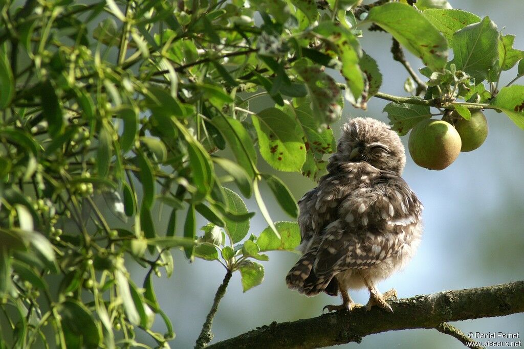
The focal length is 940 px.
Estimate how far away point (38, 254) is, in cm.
55.9
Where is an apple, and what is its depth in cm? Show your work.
Location: (434, 144)
Opposite edges: (409, 141), (460, 147)
Apparent size = sqrt((460 - 409)**2 + (147 - 141)**2) = 51 px
Physical size ~ 4.9 cm
Depth = focal length * physical size / apparent size = 940 * 4.9 / 51 = 90.3 cm
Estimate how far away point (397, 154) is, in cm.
129.9
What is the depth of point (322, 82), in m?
0.636
